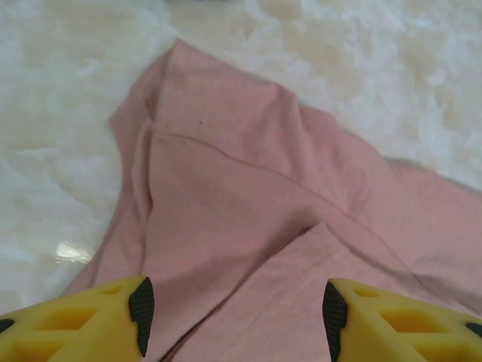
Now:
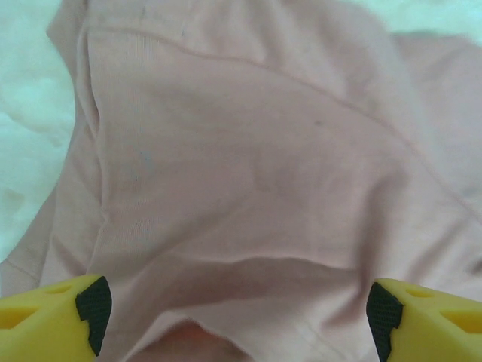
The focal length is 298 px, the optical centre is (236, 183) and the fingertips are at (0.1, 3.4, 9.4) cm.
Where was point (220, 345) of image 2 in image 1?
out of view
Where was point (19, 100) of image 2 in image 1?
[69, 173]
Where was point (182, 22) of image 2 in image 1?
[227, 133]
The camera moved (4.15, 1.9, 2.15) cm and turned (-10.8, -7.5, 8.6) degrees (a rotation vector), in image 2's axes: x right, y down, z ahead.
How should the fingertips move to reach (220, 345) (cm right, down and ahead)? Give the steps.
Same point in image 1: out of view, so can't triangulate
Estimated depth ≈ 15.0 cm
Right of the camera = (x − centre x) × depth / focal length = (220 − 236) × 15.0 / 298 = -0.8 cm
Down from the camera = (y − centre y) × depth / focal length = (345 − 183) × 15.0 / 298 = 8.2 cm
Offset = (right, down, depth) − fingertips = (-0.8, 8.2, 15.0) − (0.1, 3.4, 9.4) = (-0.9, 4.8, 5.6) cm
If I closed now, would that point be between the fingertips? no
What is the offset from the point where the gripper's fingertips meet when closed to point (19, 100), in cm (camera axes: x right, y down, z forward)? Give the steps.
Same point in image 1: (69, 173)
Lens distortion: small
Corrected for the turn = (69, 173) rotated by (10.8, 7.5, -8.6) degrees = (111, 140)
Disparity in x = 111 − 19 = 92 px
Pixels from centre = 111 − 236 = -125 px
Depth = (focal length × move right − pixels from centre × move ahead) / disparity = (298 × 4.15 − (-125) × 2.15) / 92 = (1236.7 − (-268.75)) / 92 = 1505.45 / 92 = 16.4 cm
Right of the camera ≈ -12.1 cm
Down from the camera ≈ -4.6 cm
Offset = (right, down, depth) − fingertips = (-12.1, -4.6, 16.4) − (0.1, 3.4, 9.4) = (-12.2, -8.0, 7.0) cm
If I closed now, would that point be between the fingertips? no
